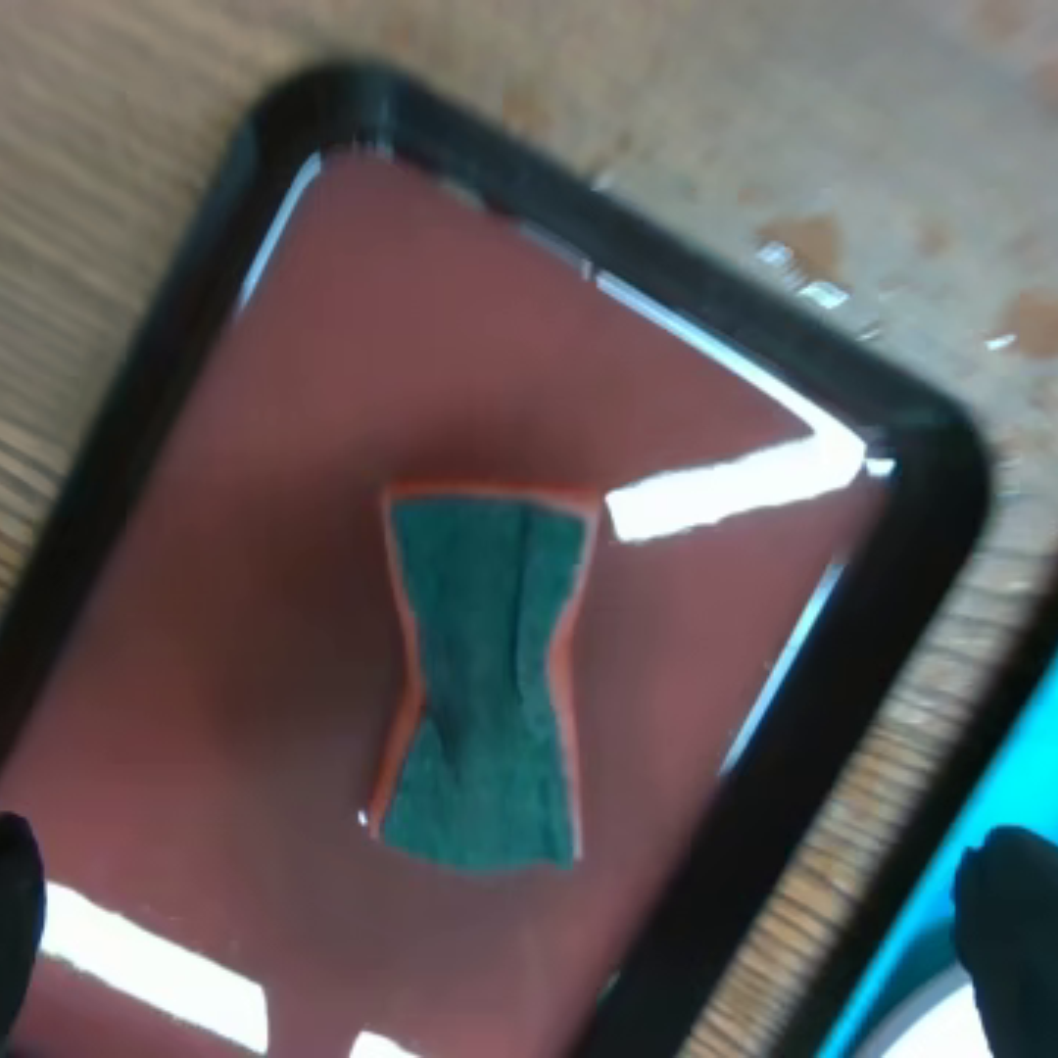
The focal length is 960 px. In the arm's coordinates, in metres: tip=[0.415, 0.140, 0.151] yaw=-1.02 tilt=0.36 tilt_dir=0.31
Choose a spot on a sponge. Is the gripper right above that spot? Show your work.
Sponge: at (489, 683)
Going straight down, the gripper lands at: (453, 617)
Offset right in the picture ≈ 0.008 m
Offset up in the picture ≈ -0.016 m
Picture right, in the arm's axes = (cos(yaw), sin(yaw)) = (cos(-1.02), sin(-1.02)) = (0.523, -0.852)
Picture up, in the arm's axes = (-sin(yaw), cos(yaw)) = (0.852, 0.523)
Move = offset right × picture right + offset up × picture up = 0.008 × (0.523, -0.852) + (-0.016) × (0.852, 0.523) = (-0.009, -0.015) m
Goal = tip + move = (0.415, 0.140) + (-0.009, -0.015) = (0.406, 0.125) m
Length of the move = √((-0.009)² + (-0.015)²) = 0.017 m
Lined up (within 0.02 m)? 0.017 < 0.02, so yes
